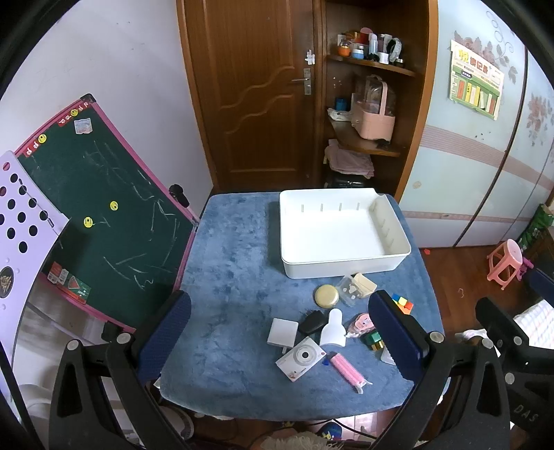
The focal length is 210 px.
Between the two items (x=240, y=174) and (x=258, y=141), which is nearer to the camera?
(x=258, y=141)

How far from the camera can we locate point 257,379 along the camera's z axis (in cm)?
34.5

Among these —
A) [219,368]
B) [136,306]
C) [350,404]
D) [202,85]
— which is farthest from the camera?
[202,85]

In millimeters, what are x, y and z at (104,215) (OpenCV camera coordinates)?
(-468, -43, 436)

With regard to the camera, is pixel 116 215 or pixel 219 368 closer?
pixel 219 368

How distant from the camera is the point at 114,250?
1.485 ft

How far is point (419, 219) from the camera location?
1077mm

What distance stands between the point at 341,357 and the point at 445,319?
3.703ft

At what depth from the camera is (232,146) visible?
1480mm

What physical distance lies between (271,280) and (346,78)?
1271 mm

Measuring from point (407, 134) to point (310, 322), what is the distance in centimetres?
85.5

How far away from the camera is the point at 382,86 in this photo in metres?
0.70

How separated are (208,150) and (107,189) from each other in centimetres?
116.6

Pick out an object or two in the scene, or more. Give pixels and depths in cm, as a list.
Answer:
- empty white bin [340, 234]: 57.7 cm
- wooden door [257, 92]: 116.8 cm
- blue-covered table [235, 262]: 53.6 cm
- pink tube [345, 370]: 33.0 cm
- green chalkboard [100, 215]: 42.0 cm
- gold lid [326, 295]: 44.3 cm

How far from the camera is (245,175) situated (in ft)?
5.47

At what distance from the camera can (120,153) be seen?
499 mm

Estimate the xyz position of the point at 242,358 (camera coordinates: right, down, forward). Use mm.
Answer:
(-72, 259, 377)

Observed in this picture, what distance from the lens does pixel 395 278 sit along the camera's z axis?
1.550ft
